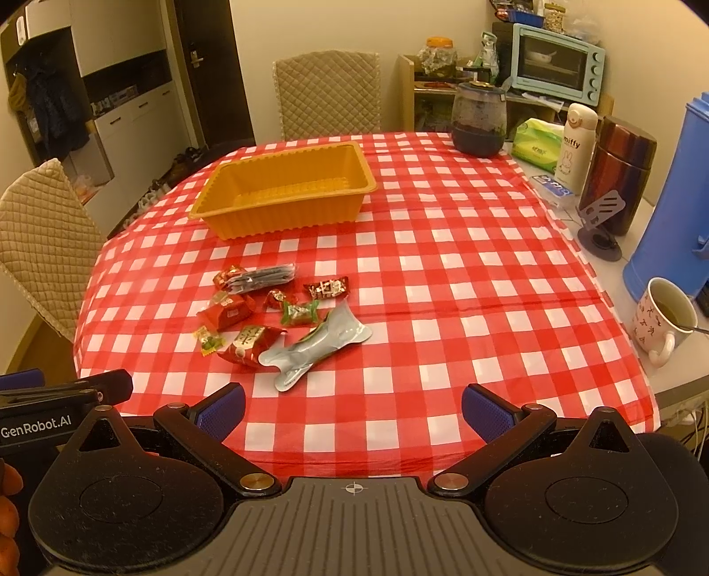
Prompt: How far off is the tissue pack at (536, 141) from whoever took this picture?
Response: 23.8 inches, roughly.

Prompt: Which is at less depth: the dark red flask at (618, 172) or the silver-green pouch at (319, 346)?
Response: The silver-green pouch is nearer the lens.

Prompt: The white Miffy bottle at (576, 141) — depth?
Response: About 18.3 inches from the camera.

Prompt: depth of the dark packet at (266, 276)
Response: Estimated at 15.1 inches.

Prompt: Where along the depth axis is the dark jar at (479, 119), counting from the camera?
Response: Its depth is about 23.0 inches.

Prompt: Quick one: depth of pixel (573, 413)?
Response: Estimated at 10.4 inches.

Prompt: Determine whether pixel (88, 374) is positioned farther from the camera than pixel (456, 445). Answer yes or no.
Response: Yes

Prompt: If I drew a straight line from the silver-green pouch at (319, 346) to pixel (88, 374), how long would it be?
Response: Looks like 12.8 inches.

